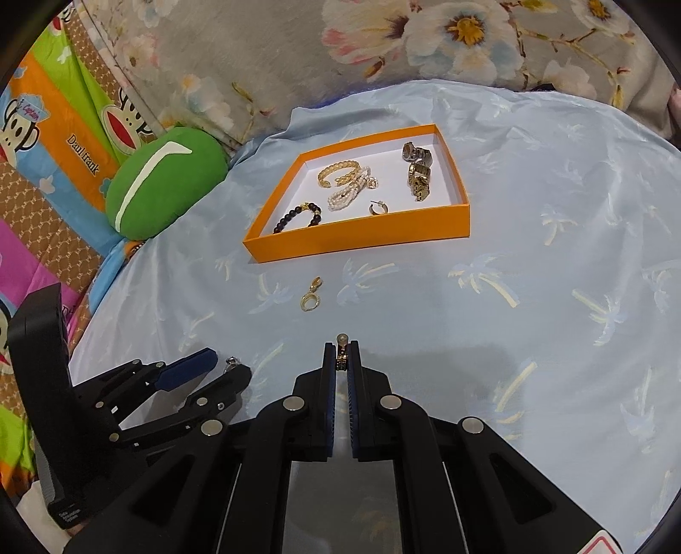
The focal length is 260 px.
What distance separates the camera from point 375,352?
159 millimetres

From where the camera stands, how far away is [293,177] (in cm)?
34.3

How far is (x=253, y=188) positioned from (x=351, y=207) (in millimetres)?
215

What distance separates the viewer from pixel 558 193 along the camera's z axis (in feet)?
0.59

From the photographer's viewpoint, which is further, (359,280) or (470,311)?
(359,280)

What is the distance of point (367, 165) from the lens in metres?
0.33

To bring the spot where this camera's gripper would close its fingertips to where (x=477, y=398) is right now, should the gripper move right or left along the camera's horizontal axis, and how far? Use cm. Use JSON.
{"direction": "right", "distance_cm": 7.1}

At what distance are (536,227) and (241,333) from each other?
0.865 ft

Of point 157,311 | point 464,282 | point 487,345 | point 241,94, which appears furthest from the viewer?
point 241,94

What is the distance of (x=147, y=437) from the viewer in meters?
0.09

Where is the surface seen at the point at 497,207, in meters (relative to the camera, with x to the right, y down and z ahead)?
(0.140, -0.071, 0.200)

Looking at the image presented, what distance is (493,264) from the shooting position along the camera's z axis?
0.17 metres

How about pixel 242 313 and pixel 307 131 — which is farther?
pixel 307 131

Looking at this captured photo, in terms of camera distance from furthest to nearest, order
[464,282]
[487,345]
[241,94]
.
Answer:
[241,94] > [464,282] > [487,345]

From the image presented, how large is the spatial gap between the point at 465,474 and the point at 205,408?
0.13 m

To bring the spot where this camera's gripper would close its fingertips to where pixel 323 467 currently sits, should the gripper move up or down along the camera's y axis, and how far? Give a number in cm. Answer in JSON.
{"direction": "down", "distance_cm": 6.3}

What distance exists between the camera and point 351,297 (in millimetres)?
194

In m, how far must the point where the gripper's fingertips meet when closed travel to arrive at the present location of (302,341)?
0.06

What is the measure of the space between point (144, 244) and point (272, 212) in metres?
0.42

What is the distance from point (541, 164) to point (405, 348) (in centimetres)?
26.4

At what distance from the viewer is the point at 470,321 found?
14.9 cm

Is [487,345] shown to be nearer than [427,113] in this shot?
Yes

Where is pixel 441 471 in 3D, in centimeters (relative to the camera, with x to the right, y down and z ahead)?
(2.4, 4.5, 4.9)

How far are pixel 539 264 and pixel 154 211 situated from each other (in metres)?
0.69

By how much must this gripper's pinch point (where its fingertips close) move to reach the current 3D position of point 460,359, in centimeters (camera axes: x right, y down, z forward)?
(6.6, 0.5, 0.7)

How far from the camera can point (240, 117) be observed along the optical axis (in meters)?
0.50

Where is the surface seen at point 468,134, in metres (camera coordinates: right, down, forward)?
(0.177, -0.214, 0.295)
